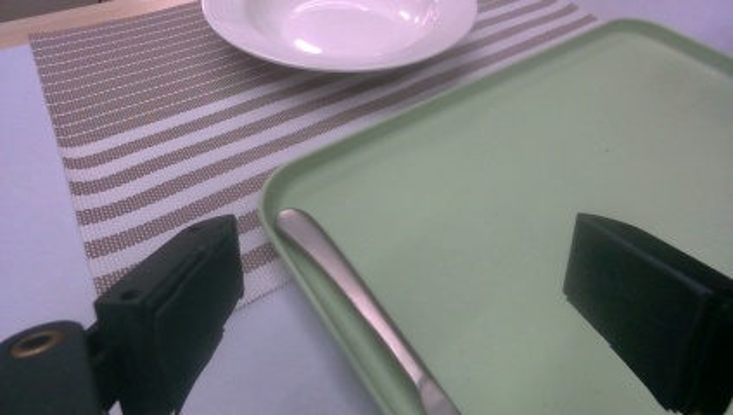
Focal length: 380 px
Does the spot at (x=149, y=45) or the spot at (x=427, y=258) sit farther from the camera?

the spot at (x=149, y=45)

Can you measure the spot at (x=348, y=391) to the spot at (x=149, y=45) (inches)?

11.7 inches

I need the actual distance from the spot at (x=427, y=258) to the spot at (x=161, y=23), not the on-screen one. Measure in inches.

11.9 inches

So how much further back is the spot at (x=320, y=130) than the spot at (x=637, y=296), then (inches)?

6.7 inches

How far do you reckon the spot at (x=637, y=296) is from the spot at (x=320, y=130) (inches)?

7.9 inches

